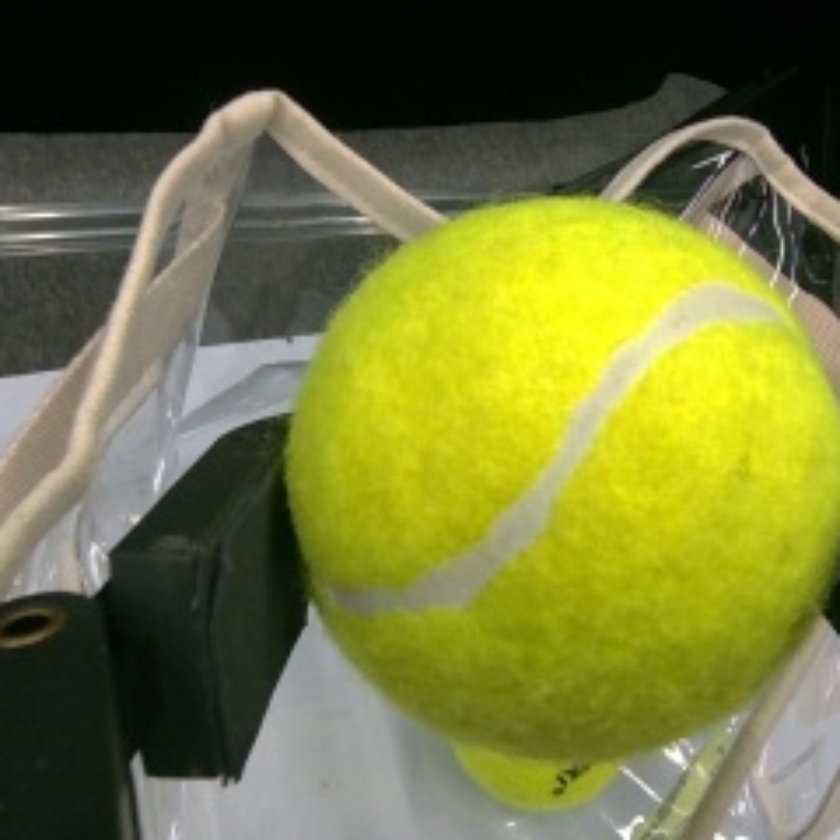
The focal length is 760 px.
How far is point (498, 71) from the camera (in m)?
1.243
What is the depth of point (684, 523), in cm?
6.8
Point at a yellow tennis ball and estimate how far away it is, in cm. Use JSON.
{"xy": [533, 782], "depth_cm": 24.9}
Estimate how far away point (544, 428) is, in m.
0.067
